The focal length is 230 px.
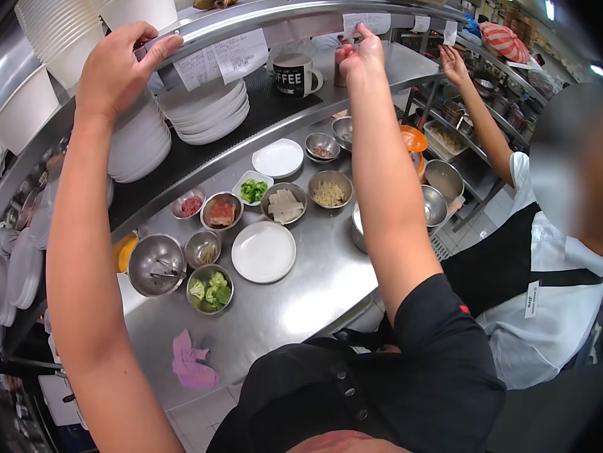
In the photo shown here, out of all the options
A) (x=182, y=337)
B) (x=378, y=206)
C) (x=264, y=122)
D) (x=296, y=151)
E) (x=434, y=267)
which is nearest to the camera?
(x=434, y=267)

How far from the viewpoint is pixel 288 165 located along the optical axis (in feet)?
3.24

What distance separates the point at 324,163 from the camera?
1.02 meters

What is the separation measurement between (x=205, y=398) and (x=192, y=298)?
37.6 cm

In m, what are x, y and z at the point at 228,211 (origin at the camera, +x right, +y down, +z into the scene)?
(-0.277, -0.058, 0.855)

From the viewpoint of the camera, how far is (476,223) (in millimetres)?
1892

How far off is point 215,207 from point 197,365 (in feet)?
1.98

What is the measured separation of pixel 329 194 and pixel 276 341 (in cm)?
58.1

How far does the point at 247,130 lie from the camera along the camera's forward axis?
0.43m

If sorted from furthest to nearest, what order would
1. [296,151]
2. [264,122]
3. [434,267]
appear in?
1. [296,151]
2. [264,122]
3. [434,267]

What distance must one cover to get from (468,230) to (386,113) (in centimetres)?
217.8

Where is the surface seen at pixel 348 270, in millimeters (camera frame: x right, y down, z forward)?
(165, 156, 798)

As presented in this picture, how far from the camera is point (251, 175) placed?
0.96 meters

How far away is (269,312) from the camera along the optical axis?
0.74 m

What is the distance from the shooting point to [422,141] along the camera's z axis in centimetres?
88.0

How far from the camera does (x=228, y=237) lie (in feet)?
2.97

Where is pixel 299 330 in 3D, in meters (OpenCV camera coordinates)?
(-0.002, 0.341, 0.713)

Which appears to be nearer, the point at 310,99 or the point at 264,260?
the point at 310,99

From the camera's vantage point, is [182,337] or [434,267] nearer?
[434,267]

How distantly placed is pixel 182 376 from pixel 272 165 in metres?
0.92

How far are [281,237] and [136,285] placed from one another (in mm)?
586

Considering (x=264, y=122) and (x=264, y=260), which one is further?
(x=264, y=260)

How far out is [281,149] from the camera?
996mm
